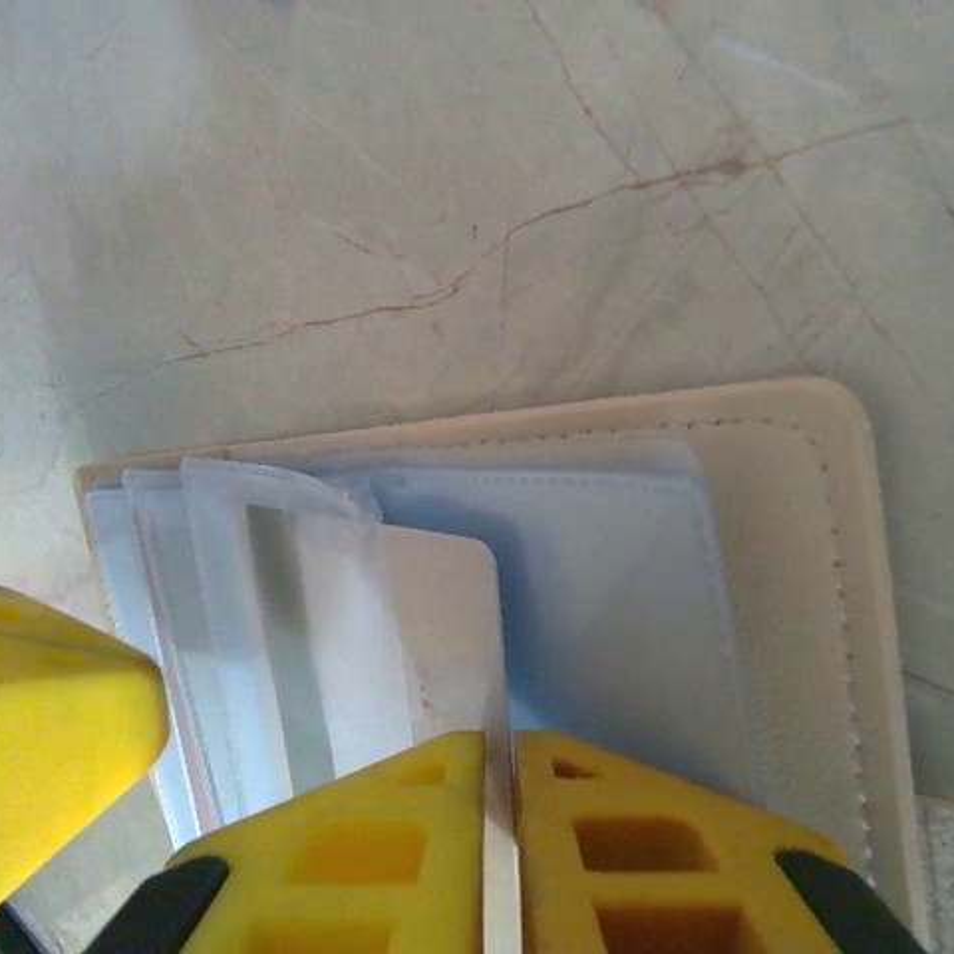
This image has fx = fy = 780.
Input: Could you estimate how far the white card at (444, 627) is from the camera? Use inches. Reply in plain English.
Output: The white card at (444, 627) sits 3.9 in from the camera.
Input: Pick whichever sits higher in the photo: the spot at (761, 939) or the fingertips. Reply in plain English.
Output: In the photo, the fingertips appear higher than the spot at (761, 939).
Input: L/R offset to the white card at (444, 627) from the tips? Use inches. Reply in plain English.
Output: Taken left-right from the claw, the white card at (444, 627) is located 0.3 in left.
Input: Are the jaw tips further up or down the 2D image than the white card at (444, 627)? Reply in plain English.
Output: In the 2D image, the jaw tips appear further down.
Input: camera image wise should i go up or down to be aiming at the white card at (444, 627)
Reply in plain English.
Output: To point right at the white card at (444, 627), the image-frame shift for the gripper is up.
